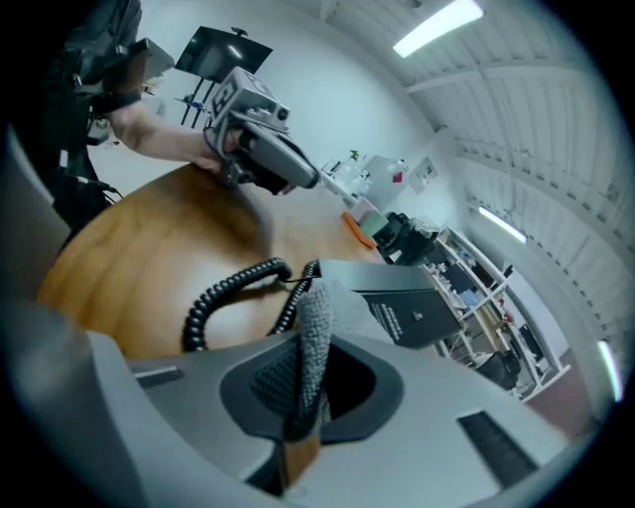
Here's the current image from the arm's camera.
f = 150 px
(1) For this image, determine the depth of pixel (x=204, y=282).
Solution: 0.1 meters.
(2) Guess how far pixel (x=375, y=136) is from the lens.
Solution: I'd estimate 1.9 meters.
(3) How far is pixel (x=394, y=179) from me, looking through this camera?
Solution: Maybe 2.0 meters.
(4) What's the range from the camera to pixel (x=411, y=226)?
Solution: Approximately 1.7 meters.
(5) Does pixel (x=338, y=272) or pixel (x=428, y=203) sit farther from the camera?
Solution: The more distant is pixel (x=428, y=203).
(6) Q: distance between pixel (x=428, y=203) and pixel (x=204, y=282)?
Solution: The distance is about 3.6 meters.
